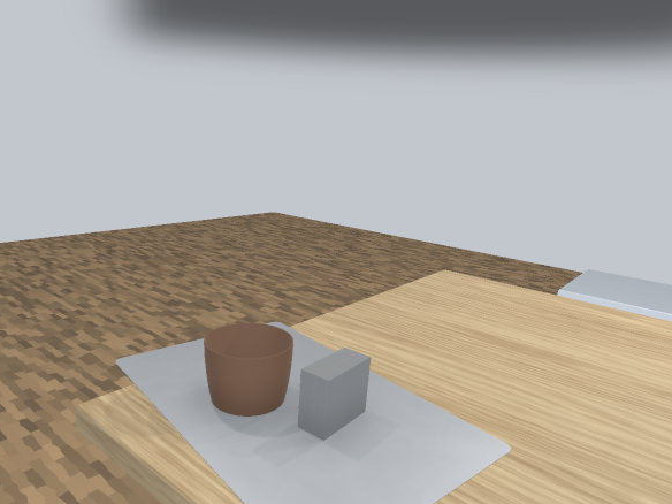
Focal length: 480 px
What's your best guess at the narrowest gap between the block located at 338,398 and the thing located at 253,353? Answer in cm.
2.9 cm
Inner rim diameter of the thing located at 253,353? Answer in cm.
8.6 cm
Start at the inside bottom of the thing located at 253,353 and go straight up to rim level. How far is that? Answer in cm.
6.0 cm
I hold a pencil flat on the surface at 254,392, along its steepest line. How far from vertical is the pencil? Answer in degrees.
6°
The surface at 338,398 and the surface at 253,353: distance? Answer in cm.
13.2 cm
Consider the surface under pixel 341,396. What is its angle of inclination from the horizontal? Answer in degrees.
90°
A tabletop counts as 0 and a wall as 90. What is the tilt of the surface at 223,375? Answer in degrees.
86°
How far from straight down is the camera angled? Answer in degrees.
77°
